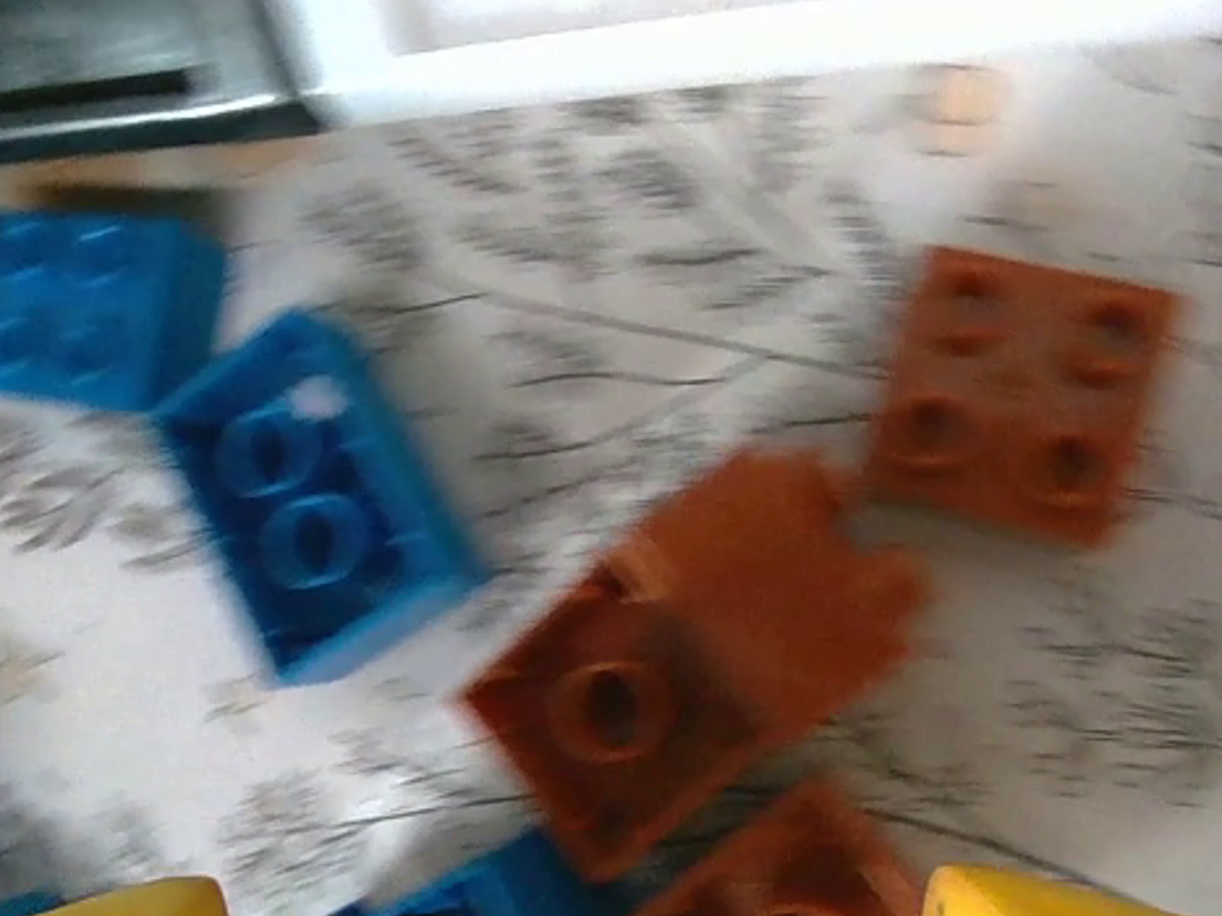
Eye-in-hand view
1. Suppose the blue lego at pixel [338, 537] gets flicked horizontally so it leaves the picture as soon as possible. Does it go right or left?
left
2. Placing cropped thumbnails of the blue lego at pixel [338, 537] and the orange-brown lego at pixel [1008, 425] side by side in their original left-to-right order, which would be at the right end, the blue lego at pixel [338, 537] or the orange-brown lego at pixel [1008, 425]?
the orange-brown lego
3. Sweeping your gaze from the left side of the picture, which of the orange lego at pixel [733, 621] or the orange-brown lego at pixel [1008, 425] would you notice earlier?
the orange lego
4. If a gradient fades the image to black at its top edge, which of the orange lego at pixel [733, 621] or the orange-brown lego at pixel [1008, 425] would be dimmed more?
the orange-brown lego
